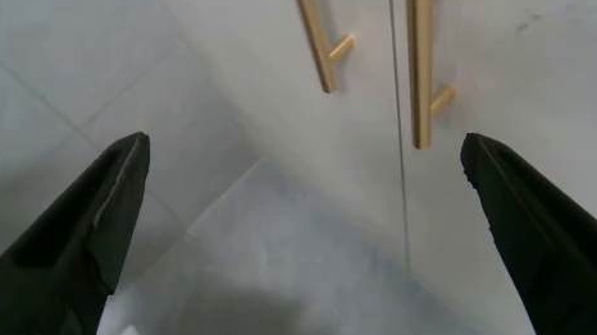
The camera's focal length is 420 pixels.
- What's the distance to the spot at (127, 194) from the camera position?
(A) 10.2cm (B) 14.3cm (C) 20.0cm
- (A) 10.2cm
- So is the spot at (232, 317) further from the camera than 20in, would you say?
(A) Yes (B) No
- (A) Yes
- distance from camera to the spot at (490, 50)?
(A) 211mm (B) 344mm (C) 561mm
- (A) 211mm
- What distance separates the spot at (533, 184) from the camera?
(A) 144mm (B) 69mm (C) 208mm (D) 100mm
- (D) 100mm
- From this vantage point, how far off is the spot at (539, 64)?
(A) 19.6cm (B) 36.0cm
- (A) 19.6cm
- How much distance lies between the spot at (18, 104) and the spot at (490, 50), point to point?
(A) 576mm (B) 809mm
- (A) 576mm
